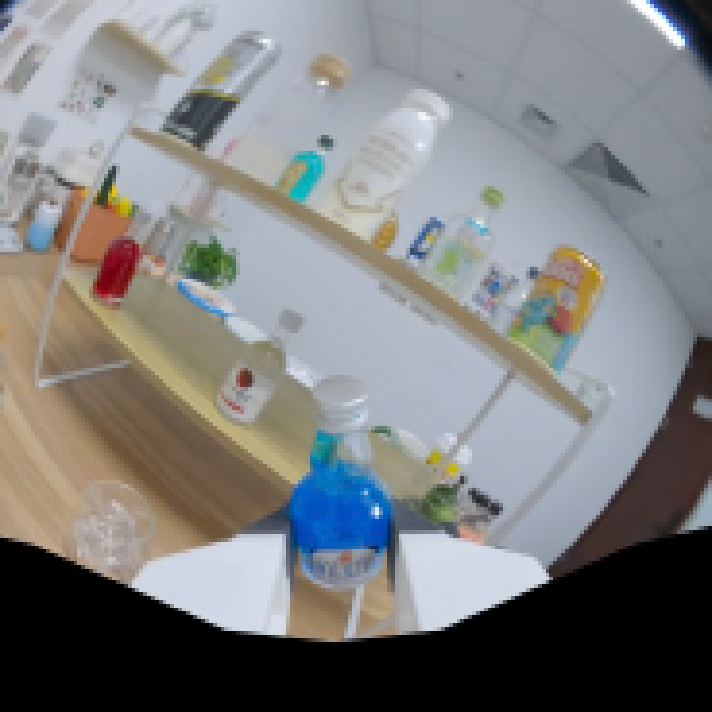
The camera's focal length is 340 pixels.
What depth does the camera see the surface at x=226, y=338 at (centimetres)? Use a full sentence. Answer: In this image, the depth of the surface at x=226, y=338 is roughly 39.9 cm.
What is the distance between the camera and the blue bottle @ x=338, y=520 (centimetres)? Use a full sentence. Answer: The range from the camera to the blue bottle @ x=338, y=520 is 9.9 cm.
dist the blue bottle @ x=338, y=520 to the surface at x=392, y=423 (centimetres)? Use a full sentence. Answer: The actual distance between the blue bottle @ x=338, y=520 and the surface at x=392, y=423 is close to 209.4 cm.
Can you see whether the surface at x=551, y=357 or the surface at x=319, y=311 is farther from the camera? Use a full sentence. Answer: In this photo, of the surface at x=551, y=357 and the surface at x=319, y=311, the more distant one is the surface at x=319, y=311.
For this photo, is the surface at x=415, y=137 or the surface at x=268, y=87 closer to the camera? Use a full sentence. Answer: In the comparison between the surface at x=415, y=137 and the surface at x=268, y=87, the closer to the camera is the surface at x=415, y=137.
